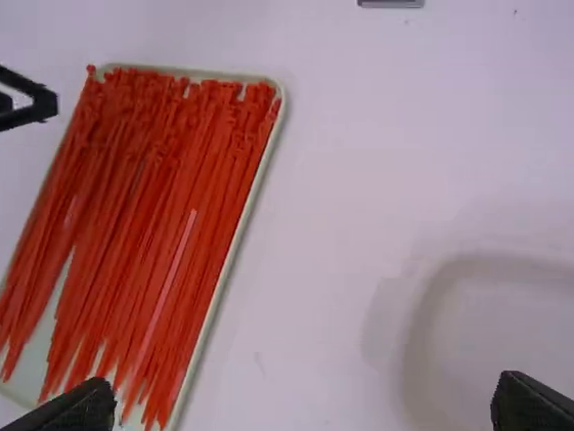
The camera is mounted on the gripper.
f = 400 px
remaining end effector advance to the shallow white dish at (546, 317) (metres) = 0.16
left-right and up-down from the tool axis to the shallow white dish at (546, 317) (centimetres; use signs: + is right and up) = (17, -9)
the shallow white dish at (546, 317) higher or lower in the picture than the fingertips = higher
